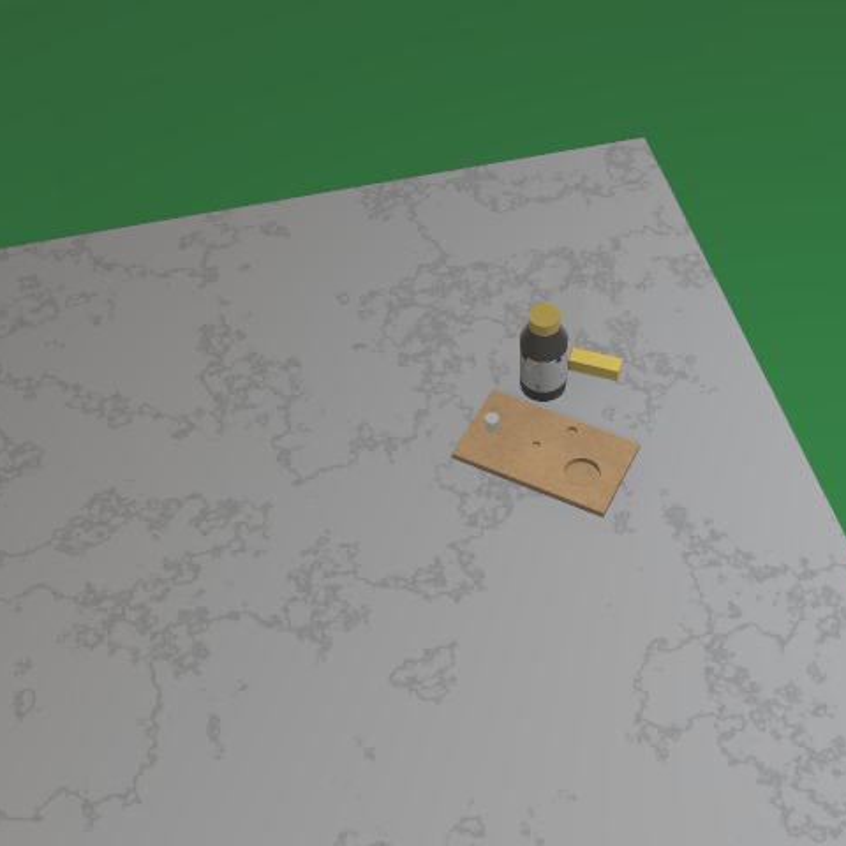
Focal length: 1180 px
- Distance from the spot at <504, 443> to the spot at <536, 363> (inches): 3.2
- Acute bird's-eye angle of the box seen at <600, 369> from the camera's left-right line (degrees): 20
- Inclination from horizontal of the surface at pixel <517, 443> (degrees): 0
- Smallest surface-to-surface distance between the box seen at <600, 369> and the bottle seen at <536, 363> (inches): 0.3
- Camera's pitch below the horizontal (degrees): 52
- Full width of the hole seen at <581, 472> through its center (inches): 1.4
